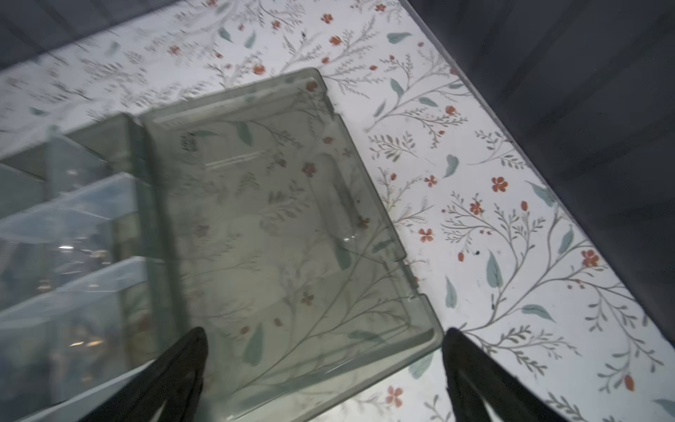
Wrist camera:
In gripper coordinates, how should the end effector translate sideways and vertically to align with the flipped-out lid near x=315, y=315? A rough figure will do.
1 centimetre left, then 9 centimetres down

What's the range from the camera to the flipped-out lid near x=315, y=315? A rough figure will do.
22 centimetres

